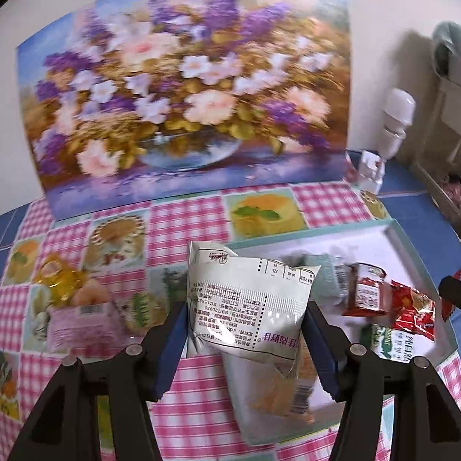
will need to grip the white snack packet near (247, 306), how wide is it
In centimetres, please.
Answer: 5.9
Estimate the camera's range to the flower painting near (149, 95). In centimetres, please.
Answer: 27.2
